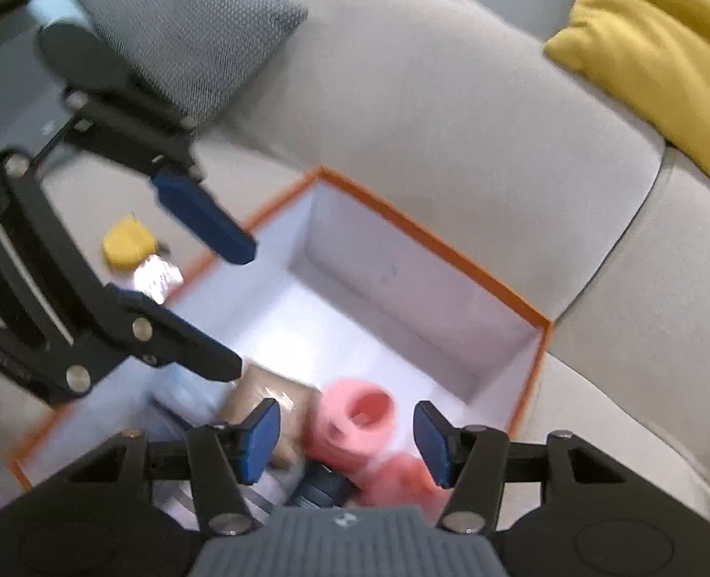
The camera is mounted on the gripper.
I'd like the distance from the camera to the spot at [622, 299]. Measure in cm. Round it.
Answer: 35 centimetres
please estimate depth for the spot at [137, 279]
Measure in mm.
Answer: 303 millimetres
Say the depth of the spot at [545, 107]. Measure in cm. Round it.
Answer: 34 centimetres
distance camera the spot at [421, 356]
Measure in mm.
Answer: 323 millimetres
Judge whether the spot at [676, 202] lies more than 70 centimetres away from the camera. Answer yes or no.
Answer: No
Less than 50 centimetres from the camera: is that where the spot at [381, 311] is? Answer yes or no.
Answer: Yes
